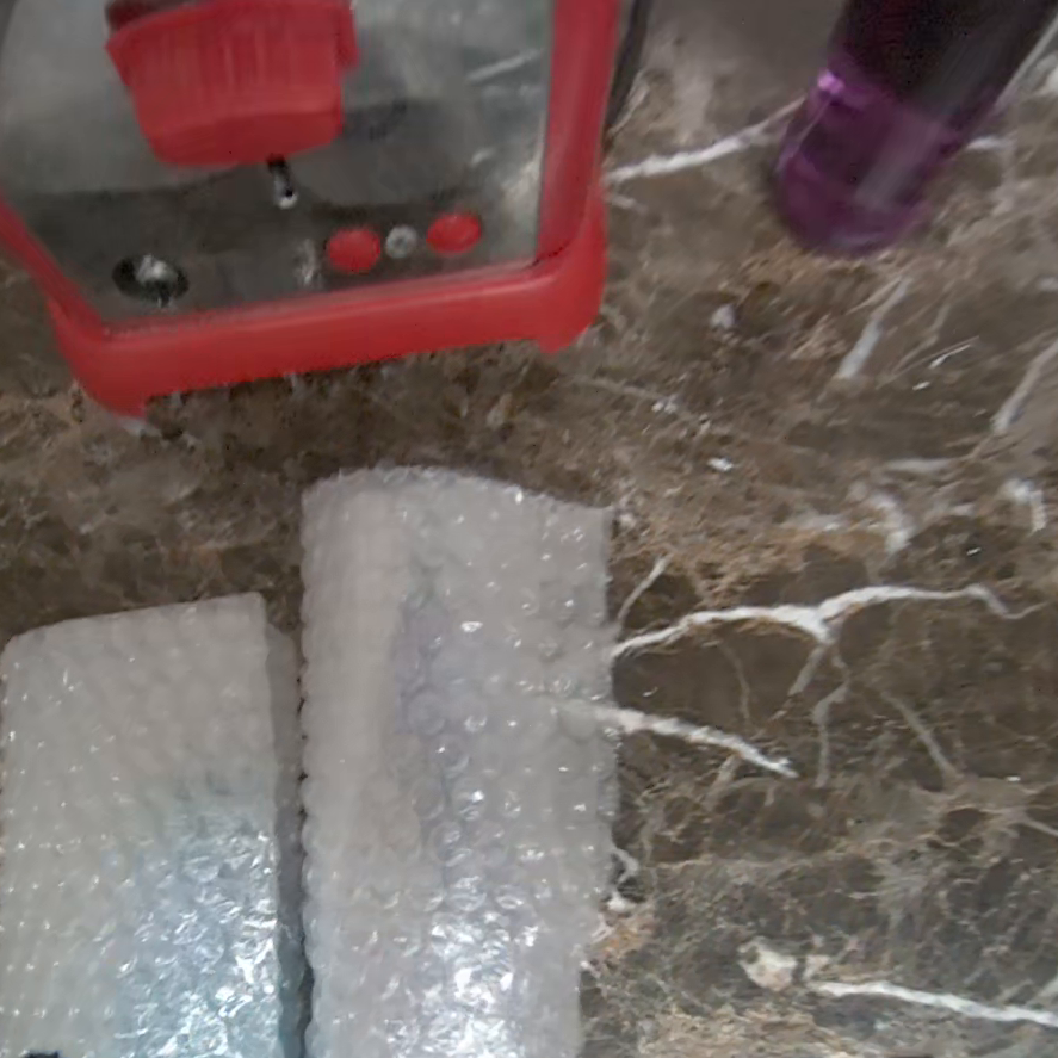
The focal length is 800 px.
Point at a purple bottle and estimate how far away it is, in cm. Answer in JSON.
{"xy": [956, 0], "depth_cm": 19.1}
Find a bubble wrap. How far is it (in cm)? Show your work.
Pixel: (455, 790)
Endpoints: (307, 917), (595, 917)
Size in the image = 595 − 307 = 288 px
True size ≈ 7.0 cm
Depth = focal length × true size ÷ size in the image = 800 × 7.0 ÷ 288 = 19.4 cm
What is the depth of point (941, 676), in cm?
25.6
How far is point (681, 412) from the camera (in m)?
0.27
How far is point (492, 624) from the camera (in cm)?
19.5
